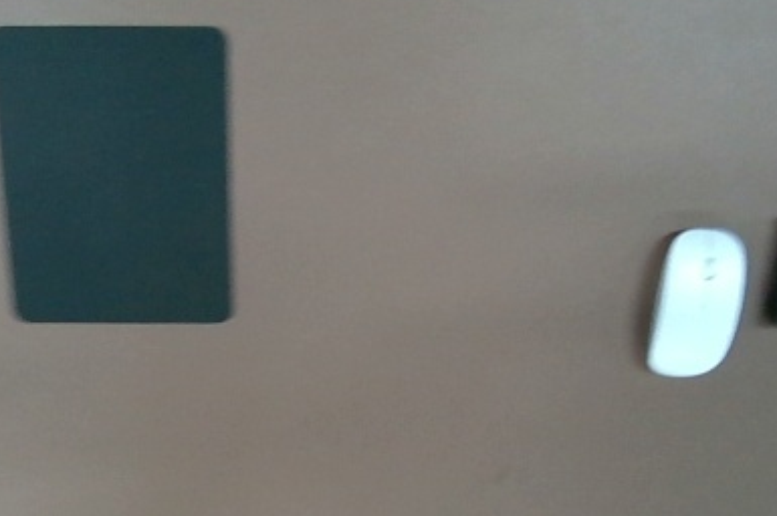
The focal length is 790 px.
Would you say the white mouse at (703, 275) is wider than 10cm?
A) Yes
B) No
-> B
Choose right or left: which way should the white mouse at (703, 275) move to be centred horizontally in this photo?
A) right
B) left
-> B
